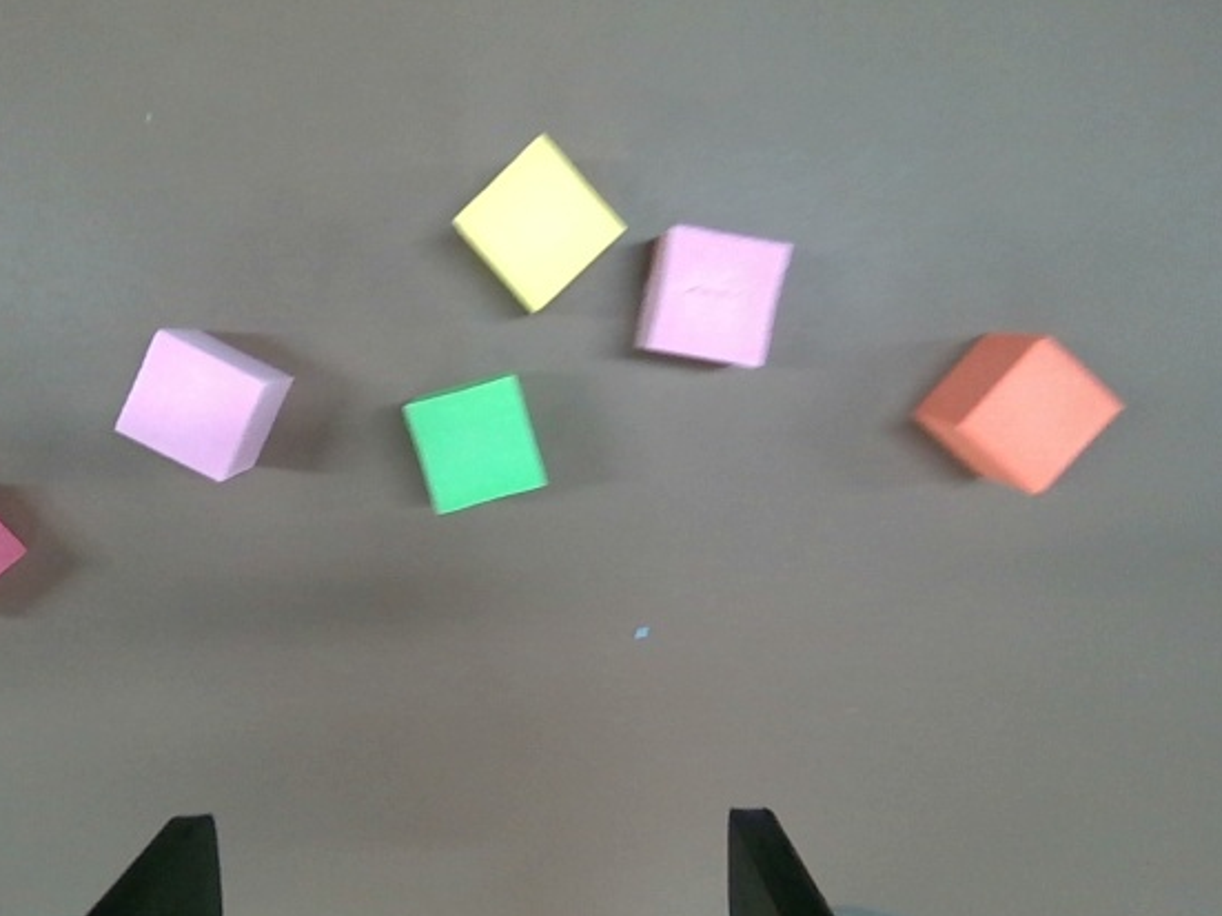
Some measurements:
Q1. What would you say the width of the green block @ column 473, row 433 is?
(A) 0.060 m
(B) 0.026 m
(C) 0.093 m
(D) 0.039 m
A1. A

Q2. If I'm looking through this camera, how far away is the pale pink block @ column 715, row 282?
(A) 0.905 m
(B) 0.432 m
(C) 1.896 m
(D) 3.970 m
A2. B

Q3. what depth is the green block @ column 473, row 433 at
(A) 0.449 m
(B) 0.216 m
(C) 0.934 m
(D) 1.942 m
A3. A

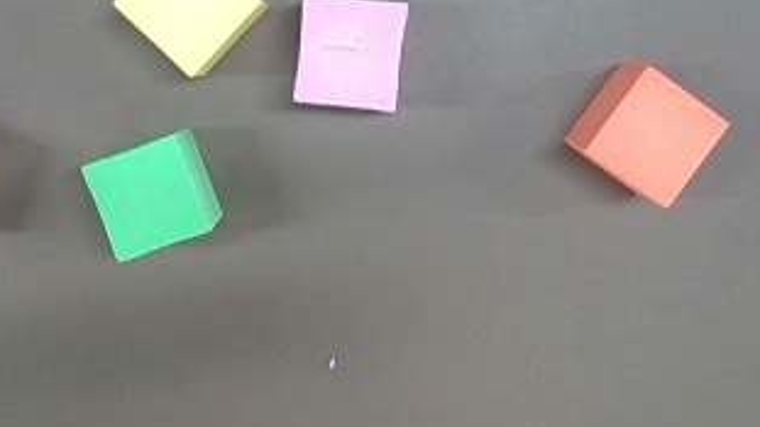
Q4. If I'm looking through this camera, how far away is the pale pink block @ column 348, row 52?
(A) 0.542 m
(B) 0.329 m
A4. A

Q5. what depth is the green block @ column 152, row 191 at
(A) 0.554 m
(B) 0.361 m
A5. A

